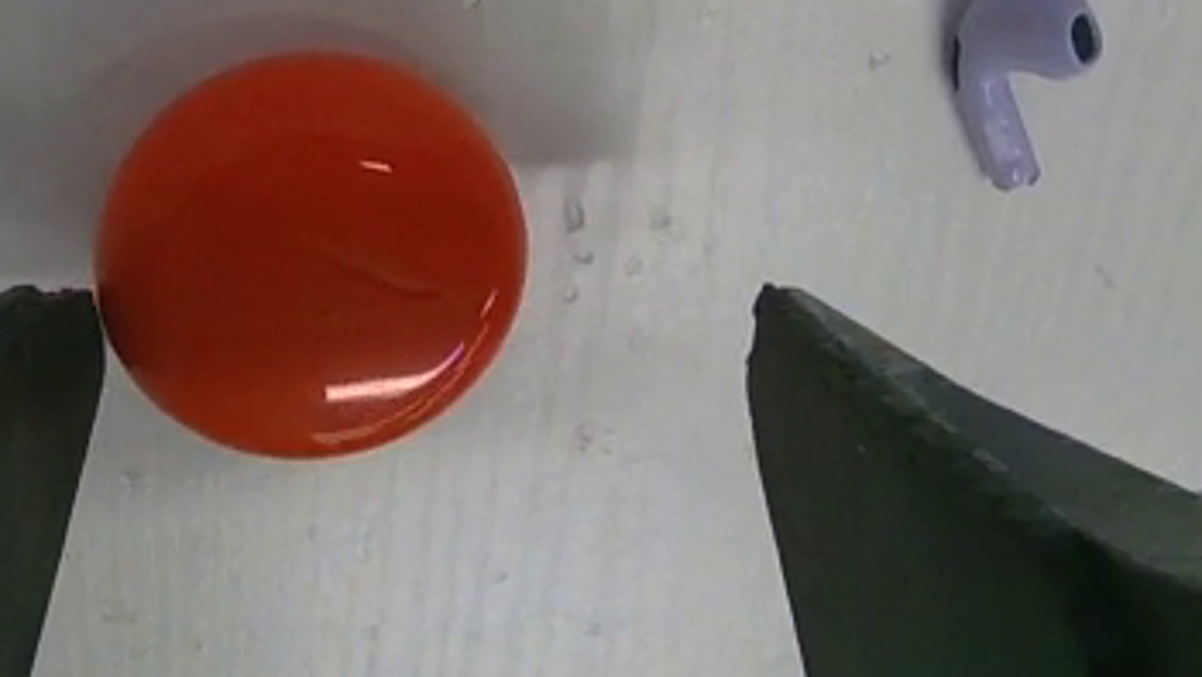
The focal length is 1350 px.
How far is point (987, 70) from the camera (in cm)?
16.8
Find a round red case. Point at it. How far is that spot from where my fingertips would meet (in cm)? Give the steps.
Where the fingertips would meet: pixel (410, 318), depth ~ 14.9 cm
Round red case: pixel (314, 252), depth ~ 14.5 cm
Forward = object depth - fingertip depth = 14.5 - 14.9 = -0.4 cm
Right of the fingertips ~ -1.0 cm
Down from the fingertips ~ -0.7 cm
Total distance = sqrt(forward**2 + right**2 + down**2) = sqrt((-0.4)**2 + (-1.0)**2 + (-0.7)**2) = 1.3 cm
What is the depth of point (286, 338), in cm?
14.7
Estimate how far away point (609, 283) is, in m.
0.178
